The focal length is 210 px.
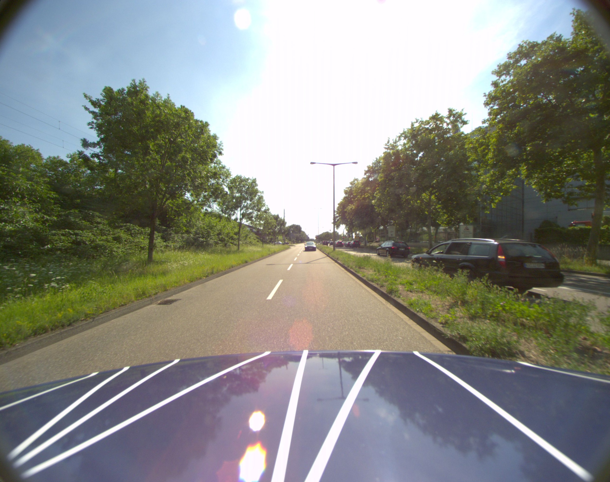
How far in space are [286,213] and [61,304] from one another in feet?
239

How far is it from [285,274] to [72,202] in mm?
15273

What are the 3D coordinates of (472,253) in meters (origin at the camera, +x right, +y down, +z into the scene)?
(4.86, 0.30, 6.27)

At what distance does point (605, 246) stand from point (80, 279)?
3313cm

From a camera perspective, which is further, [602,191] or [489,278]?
[602,191]

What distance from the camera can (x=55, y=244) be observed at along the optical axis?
32.6ft

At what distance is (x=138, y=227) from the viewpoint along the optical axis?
677 inches

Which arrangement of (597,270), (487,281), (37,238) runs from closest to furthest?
(597,270)
(487,281)
(37,238)

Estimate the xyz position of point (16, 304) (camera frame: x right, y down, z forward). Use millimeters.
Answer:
(-6416, 1364, 4750)

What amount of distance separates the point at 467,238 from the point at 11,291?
26392mm

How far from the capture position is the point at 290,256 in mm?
23941

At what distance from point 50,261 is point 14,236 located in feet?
5.83

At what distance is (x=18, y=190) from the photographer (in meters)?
9.76

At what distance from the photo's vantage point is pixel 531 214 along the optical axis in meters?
42.2

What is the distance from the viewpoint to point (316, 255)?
23117 millimetres

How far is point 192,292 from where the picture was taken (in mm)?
7465

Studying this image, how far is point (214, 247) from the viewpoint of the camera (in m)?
24.8

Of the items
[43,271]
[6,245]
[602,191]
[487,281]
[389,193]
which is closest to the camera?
[487,281]

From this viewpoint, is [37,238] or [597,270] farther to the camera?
[37,238]

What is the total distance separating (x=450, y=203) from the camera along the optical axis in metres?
25.6

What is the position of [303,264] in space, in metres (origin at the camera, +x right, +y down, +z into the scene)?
(-0.19, 1.49, 15.37)

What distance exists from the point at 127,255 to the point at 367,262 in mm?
12844

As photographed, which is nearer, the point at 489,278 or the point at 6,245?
the point at 489,278
